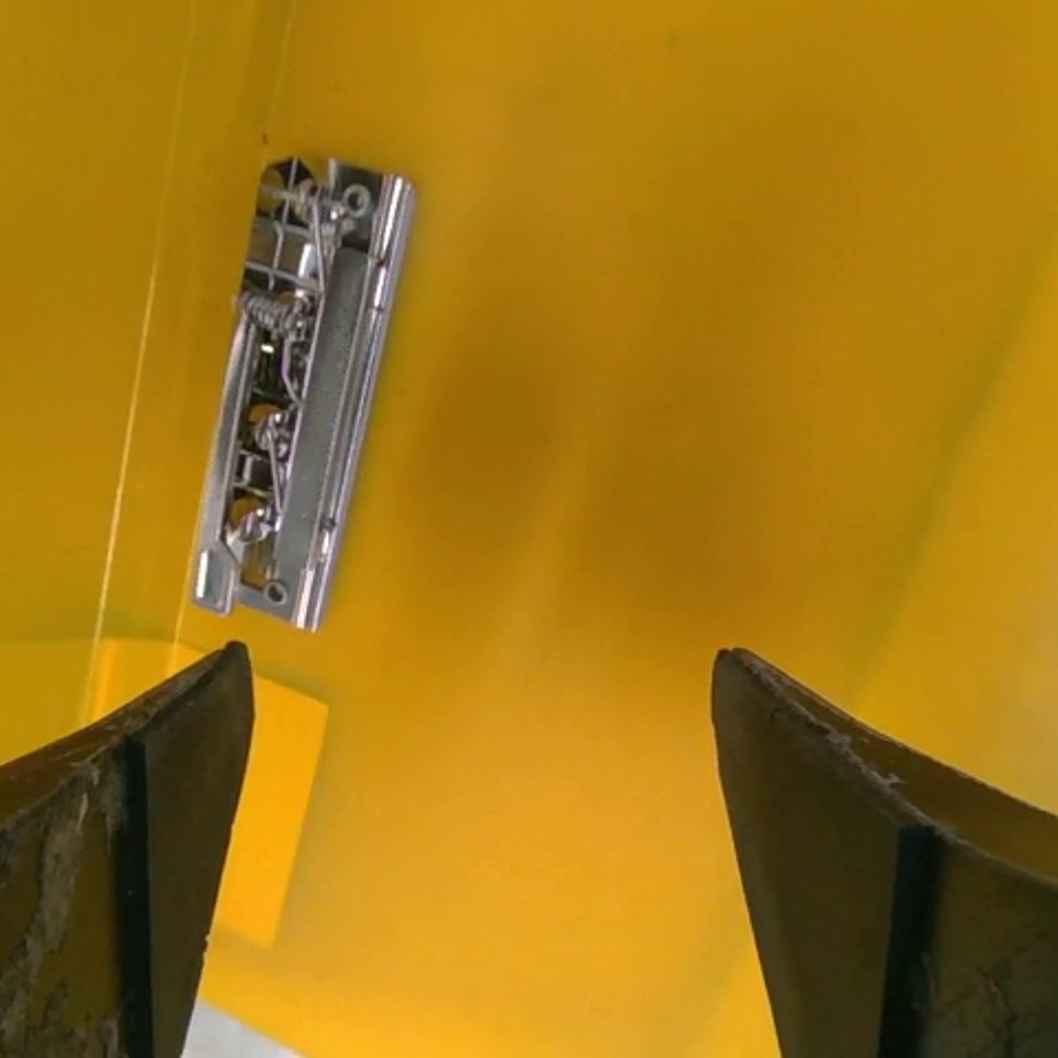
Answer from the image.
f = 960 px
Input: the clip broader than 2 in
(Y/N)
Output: N
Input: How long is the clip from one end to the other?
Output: Best guess, 3.9 in.
